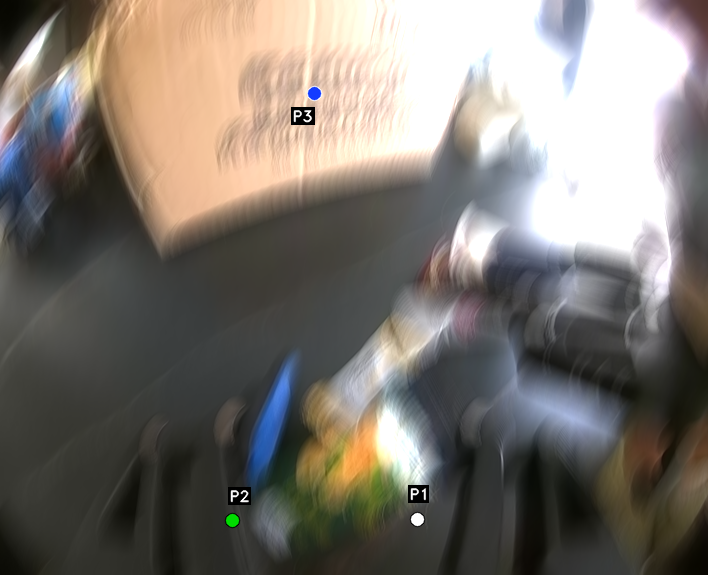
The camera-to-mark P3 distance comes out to 4.5 inches.
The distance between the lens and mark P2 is 1.6 inches.
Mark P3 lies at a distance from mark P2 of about 7.0 inches.
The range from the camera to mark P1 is 3.9 inches.
